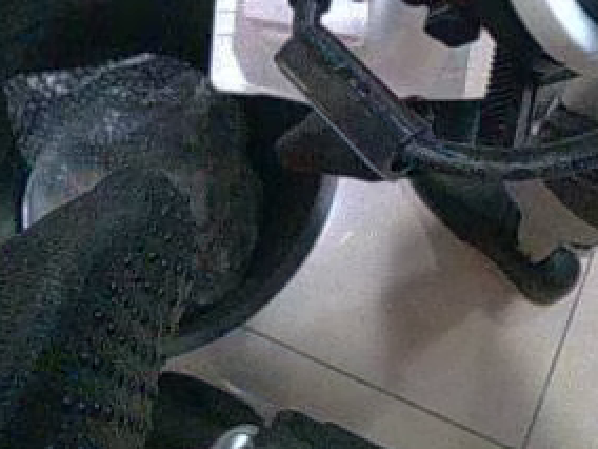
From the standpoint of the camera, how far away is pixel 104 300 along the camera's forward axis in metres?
0.08

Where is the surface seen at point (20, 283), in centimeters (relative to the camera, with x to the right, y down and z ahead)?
(-2.4, 0.5, 7.9)

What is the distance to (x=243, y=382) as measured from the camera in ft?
2.41

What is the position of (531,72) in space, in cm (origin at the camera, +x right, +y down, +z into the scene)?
(6.3, -4.0, 22.3)

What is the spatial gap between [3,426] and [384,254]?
0.70m

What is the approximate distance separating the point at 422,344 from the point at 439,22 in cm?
55.5

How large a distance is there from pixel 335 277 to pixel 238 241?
13.1 cm

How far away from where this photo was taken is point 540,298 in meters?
0.74

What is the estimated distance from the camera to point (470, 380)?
30.00 inches

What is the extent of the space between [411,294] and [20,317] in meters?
0.70

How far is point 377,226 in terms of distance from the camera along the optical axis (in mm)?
761

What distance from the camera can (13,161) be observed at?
644 mm

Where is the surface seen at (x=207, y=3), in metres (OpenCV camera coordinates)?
(-0.056, -0.139, 0.541)

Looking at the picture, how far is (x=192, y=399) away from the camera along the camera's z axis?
0.70 metres

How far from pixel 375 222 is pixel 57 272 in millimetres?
688

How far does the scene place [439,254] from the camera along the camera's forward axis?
0.76m

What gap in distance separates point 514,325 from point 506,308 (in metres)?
0.02

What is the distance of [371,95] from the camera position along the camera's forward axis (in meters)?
0.18
